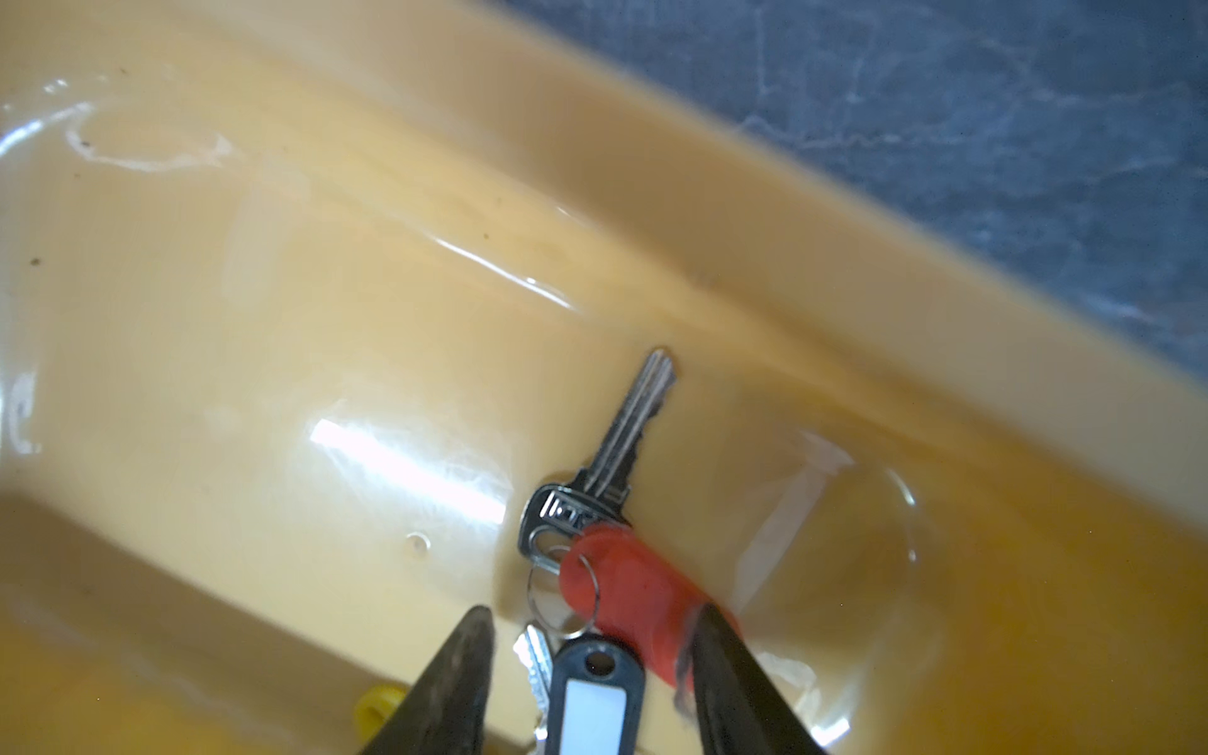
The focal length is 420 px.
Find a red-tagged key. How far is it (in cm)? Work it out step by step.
Pixel: (652, 599)
Endpoints: (608, 635), (665, 560)
Size in pixels = √((665 − 608)² + (635 − 560)²) = 94 px
Physical size ≈ 2.1 cm
Distance from the camera = focal length × physical size / size in pixels = 420 × 2.1 / 94 = 9.4 cm
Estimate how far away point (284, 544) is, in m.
0.104
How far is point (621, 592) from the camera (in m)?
0.093
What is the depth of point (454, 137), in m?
0.079
